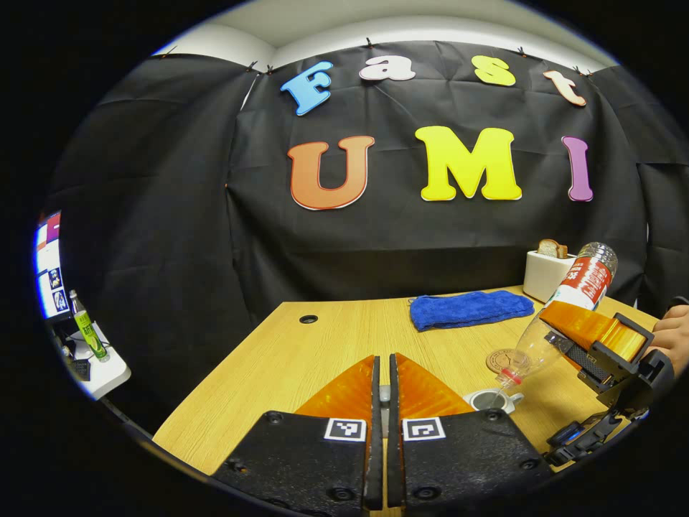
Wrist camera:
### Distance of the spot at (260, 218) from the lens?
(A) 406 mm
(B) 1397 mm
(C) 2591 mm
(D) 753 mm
(D)

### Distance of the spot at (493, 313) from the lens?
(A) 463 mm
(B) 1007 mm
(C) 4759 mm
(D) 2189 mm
(A)

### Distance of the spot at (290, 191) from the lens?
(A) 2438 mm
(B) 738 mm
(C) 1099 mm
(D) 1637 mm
(B)

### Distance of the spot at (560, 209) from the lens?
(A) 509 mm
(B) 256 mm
(A)

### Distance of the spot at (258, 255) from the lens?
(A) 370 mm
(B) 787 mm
(B)

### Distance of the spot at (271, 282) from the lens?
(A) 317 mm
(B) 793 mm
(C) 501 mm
(B)

